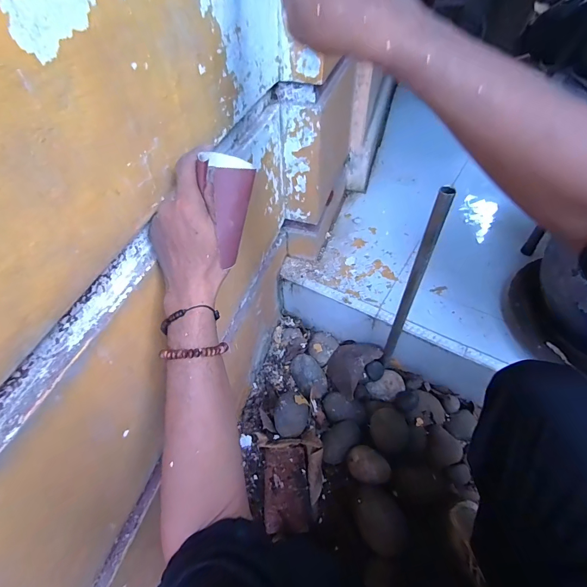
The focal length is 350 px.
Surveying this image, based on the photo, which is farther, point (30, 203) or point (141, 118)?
point (141, 118)

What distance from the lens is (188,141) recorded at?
392 mm

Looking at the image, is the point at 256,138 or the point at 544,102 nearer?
the point at 544,102

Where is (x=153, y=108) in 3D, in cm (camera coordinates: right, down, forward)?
(-13.3, -17.5, 32.9)

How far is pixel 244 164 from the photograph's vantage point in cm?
38.0

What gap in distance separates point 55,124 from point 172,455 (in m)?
0.290

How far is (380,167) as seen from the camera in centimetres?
117.9

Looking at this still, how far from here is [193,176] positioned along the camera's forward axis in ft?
1.142

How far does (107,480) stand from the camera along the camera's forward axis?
394 millimetres

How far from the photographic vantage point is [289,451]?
0.758 metres

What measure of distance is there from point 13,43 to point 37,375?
237mm

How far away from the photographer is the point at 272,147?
25.43 inches

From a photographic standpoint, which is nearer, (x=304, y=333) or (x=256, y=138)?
(x=256, y=138)

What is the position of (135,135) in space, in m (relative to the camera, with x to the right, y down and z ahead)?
(-0.144, -0.144, 0.318)

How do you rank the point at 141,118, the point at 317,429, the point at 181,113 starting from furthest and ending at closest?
the point at 317,429 → the point at 181,113 → the point at 141,118

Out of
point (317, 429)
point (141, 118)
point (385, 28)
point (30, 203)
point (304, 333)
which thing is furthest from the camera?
point (304, 333)

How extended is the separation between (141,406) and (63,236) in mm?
236

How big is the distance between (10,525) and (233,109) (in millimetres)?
503

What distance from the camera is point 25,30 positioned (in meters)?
0.211

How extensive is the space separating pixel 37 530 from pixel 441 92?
1.657ft

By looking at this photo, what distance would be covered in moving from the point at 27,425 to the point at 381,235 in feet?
2.817

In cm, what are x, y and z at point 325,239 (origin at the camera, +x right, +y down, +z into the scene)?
(8.7, -14.7, 95.9)

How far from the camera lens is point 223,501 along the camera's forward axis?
33.5 centimetres
